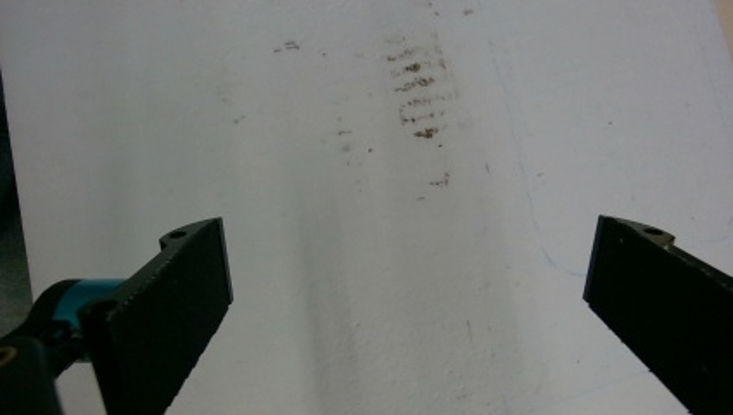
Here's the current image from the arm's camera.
Measured from the camera, the spot at <85, 49> is 21.8 cm away.
The camera sees the spot at <600, 123> at a depth of 27.1 cm.
The camera sees the spot at <522, 21> at a depth of 26.9 cm.
The camera sees the spot at <678, 61> at a depth of 29.0 cm.
